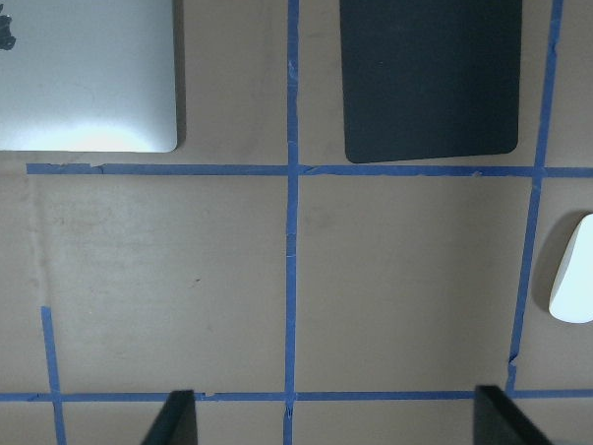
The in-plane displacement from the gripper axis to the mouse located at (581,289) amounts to 10.8 in to the right and 1.1 in down.
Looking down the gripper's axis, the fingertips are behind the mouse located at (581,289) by 11.8 in.
